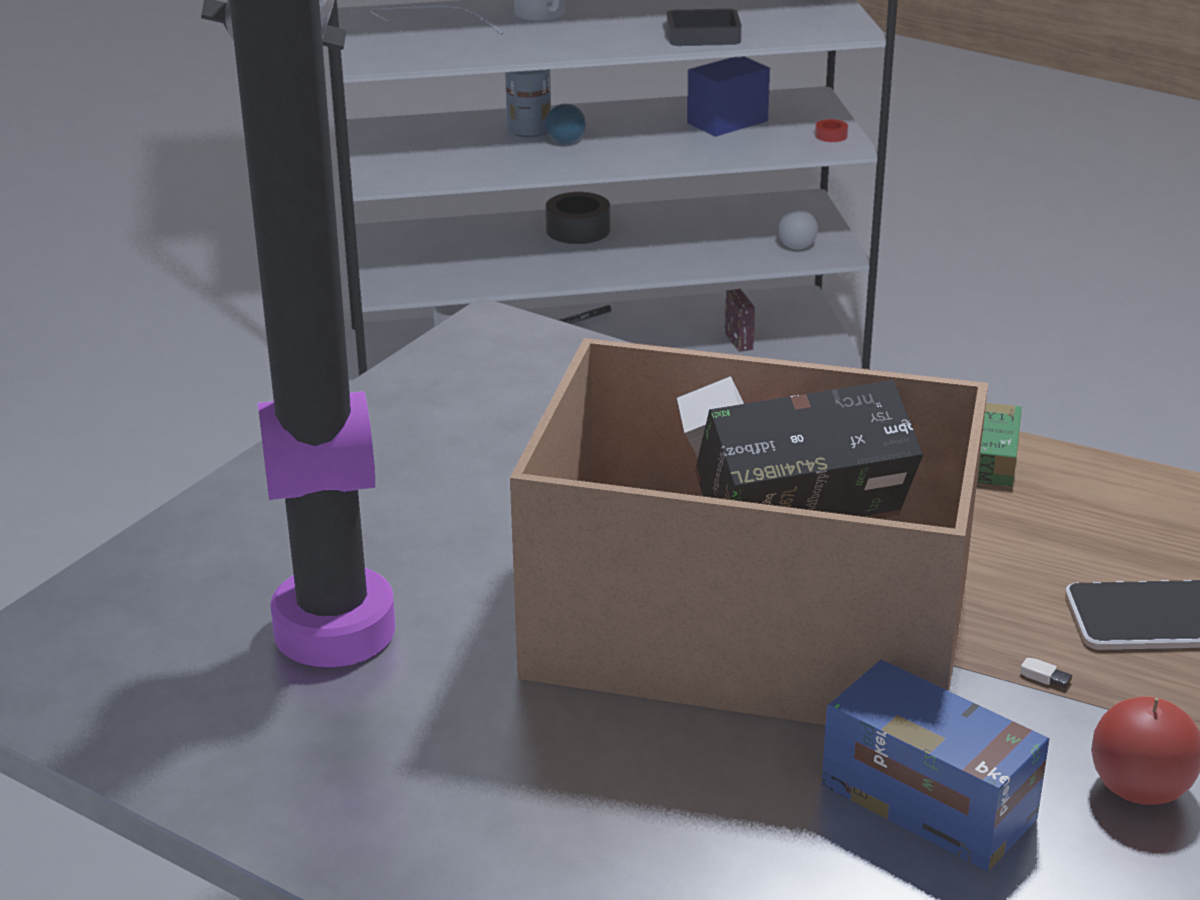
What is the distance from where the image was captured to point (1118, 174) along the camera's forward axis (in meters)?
4.031

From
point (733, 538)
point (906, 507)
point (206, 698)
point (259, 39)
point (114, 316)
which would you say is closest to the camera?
point (259, 39)

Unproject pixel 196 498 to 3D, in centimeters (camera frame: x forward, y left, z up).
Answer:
(157.5, 33.0, -4.0)

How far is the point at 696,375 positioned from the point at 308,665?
35.5cm

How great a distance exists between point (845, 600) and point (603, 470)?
0.955 feet

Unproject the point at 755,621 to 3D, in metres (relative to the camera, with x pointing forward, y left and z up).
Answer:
(1.293, -0.105, -0.115)

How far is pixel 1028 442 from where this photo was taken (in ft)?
5.374

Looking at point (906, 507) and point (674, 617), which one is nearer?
point (674, 617)

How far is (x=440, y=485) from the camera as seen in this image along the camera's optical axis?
158.9 centimetres

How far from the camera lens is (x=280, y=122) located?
1.139m

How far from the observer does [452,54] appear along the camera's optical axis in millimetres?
2976

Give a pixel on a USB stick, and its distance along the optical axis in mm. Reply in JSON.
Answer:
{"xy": [1045, 673], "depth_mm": 1357}

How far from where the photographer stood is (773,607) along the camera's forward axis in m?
1.284

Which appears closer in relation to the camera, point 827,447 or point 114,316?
point 827,447

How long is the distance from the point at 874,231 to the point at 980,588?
70.52 inches

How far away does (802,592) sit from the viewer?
1.272 m

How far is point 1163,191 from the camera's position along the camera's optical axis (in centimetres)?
395.6
